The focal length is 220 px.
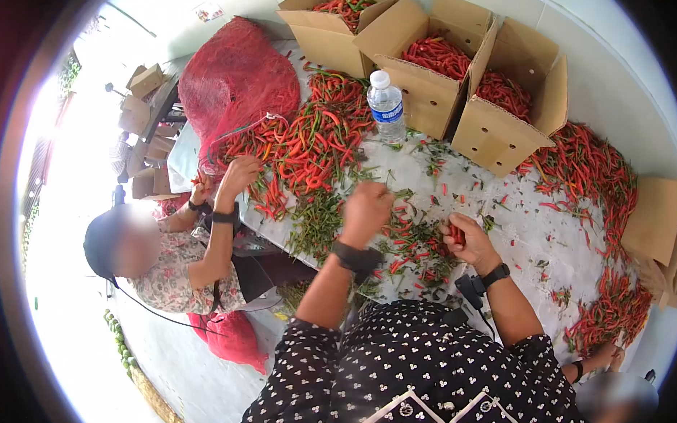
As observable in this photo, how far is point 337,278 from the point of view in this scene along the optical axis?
1.173 ft

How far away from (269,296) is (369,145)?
1.064 m

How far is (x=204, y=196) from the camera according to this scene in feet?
2.031

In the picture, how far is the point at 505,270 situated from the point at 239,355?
4.754 ft

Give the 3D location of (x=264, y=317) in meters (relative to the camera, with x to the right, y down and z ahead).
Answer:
(-0.460, 0.629, 1.182)

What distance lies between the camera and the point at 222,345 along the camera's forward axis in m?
1.052

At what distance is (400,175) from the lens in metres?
0.490

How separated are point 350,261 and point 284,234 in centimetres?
23.9

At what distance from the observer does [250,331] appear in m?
1.176

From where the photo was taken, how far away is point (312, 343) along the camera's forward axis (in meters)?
0.281

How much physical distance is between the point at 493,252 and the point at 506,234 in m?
0.133

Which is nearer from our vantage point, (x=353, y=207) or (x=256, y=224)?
(x=353, y=207)

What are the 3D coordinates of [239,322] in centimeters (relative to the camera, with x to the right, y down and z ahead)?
(-64.4, 68.1, 118.1)

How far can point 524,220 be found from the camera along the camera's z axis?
0.394 meters

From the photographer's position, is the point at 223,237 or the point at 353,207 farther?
the point at 223,237

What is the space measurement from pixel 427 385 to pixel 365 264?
25.5 cm

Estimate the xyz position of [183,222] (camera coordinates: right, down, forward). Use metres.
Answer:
(-0.608, 0.031, 0.717)

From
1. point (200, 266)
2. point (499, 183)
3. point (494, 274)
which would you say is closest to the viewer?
point (494, 274)

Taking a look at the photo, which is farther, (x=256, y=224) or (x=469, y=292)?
(x=256, y=224)

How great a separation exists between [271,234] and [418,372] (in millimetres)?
472

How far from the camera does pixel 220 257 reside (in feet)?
1.679

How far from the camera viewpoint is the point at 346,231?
1.238ft

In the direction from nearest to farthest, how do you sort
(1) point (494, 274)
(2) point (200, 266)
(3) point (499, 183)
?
(1) point (494, 274) → (3) point (499, 183) → (2) point (200, 266)
